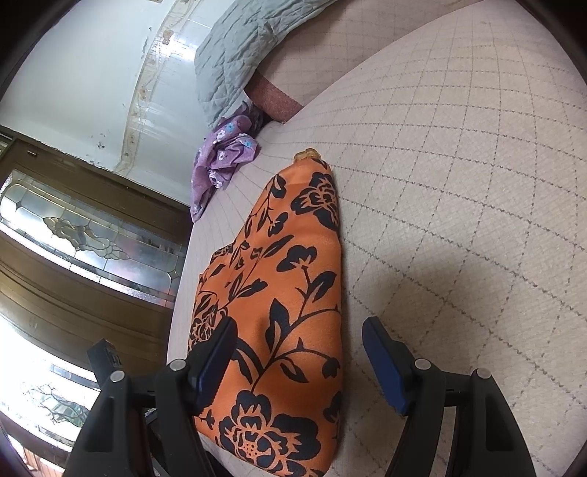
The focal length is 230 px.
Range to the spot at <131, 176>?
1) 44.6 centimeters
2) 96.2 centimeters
2) 96.2 centimeters
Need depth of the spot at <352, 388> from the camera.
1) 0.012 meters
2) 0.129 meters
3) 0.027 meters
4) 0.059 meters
2) 0.129 meters
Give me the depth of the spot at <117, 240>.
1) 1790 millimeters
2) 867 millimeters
2) 867 millimeters
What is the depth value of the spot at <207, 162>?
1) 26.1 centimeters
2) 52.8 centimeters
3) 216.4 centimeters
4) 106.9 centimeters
2) 52.8 centimeters
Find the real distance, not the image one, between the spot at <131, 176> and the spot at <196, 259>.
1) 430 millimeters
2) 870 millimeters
2) 870 millimeters
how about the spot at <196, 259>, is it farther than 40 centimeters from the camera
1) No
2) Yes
2) Yes
